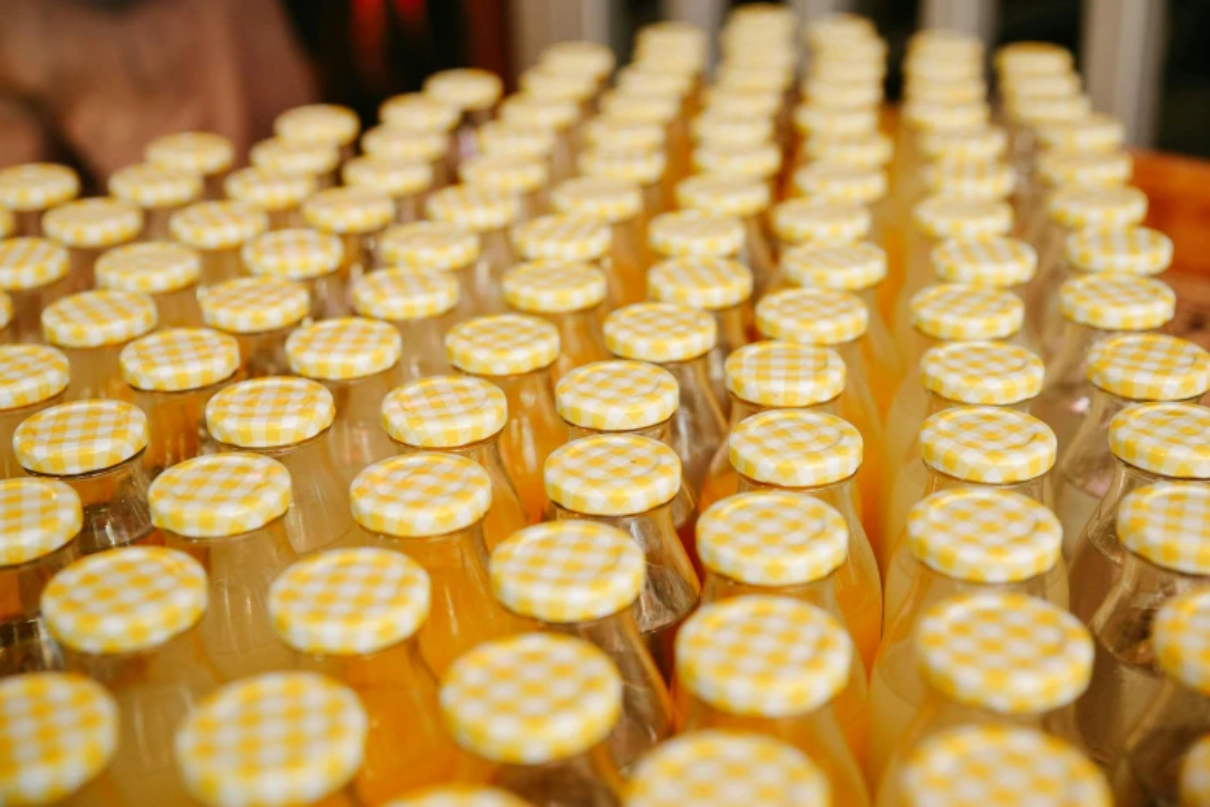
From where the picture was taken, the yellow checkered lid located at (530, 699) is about 45.6 centimetres away.
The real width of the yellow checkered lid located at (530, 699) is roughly 4.6 centimetres.
